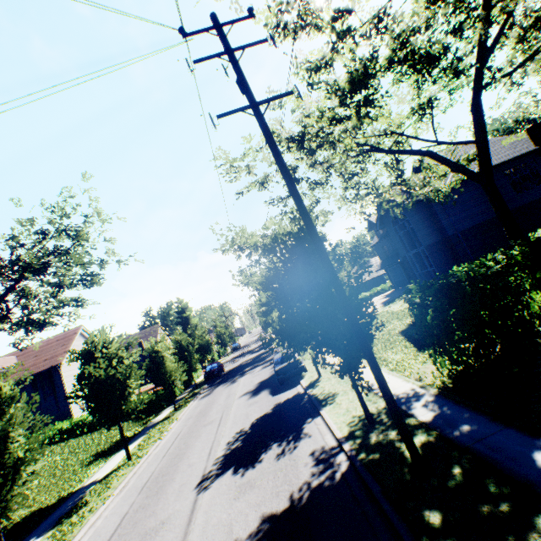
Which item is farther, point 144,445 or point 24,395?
point 144,445

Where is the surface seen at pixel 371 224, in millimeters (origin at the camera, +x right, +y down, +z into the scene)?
(14261, -6504, 38188)

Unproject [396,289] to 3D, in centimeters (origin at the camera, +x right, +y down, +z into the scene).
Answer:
(1703, 258, 3669)

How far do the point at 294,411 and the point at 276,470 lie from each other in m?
4.04

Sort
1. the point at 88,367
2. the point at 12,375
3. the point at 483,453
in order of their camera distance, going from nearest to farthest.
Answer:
the point at 483,453 → the point at 88,367 → the point at 12,375

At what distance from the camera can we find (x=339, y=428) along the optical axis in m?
8.52

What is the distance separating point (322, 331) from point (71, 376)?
35.2m

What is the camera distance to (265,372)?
23281 mm

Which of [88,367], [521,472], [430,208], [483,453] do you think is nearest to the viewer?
[521,472]

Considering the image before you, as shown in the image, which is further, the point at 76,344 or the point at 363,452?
the point at 76,344

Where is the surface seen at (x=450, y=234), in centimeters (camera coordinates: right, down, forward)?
(1251, -250, 1884)

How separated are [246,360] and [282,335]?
99.8 feet

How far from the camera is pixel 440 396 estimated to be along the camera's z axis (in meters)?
7.98

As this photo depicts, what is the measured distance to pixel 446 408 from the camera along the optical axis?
725 cm

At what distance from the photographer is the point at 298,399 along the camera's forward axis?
1312 centimetres

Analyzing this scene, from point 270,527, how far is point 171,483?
580 centimetres

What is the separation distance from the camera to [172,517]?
7738 mm

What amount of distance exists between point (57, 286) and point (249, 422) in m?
13.7

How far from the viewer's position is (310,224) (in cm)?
624

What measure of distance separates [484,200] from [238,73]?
20455 millimetres

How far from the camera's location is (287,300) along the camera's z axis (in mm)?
8320

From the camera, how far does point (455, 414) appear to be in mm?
6863

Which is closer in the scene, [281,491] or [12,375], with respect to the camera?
[281,491]
